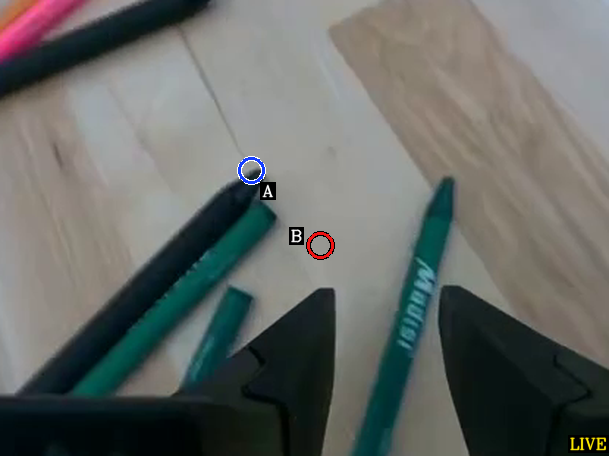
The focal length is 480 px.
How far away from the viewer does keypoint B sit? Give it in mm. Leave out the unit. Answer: 136
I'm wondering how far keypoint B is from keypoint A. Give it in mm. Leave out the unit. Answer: 33
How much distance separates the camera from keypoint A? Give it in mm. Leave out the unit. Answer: 148
